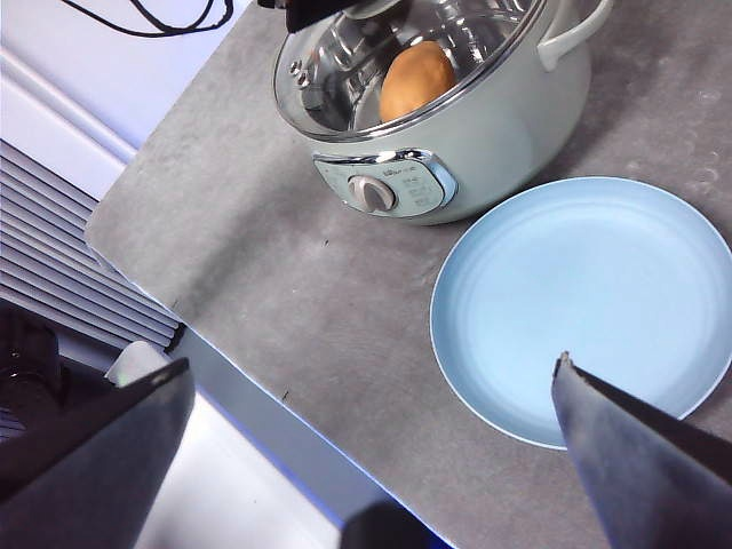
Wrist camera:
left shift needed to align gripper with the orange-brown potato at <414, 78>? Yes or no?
No
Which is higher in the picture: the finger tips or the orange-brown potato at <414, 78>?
In the picture, the orange-brown potato at <414, 78> appears higher than the finger tips.
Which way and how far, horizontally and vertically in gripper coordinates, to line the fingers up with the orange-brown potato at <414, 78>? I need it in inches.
The gripper should go 1.3in right and 2.7in up.
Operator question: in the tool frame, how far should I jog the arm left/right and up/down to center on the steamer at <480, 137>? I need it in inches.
You'd move 3.0in right and 1.2in up.
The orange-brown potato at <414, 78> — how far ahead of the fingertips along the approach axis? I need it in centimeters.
Around 32.5cm forward.
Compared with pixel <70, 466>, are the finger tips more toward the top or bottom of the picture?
The finger tips are closer to the top edge than pixel <70, 466>.
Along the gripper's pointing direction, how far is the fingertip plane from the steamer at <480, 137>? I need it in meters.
Roughly 0.258m ahead of the tips.
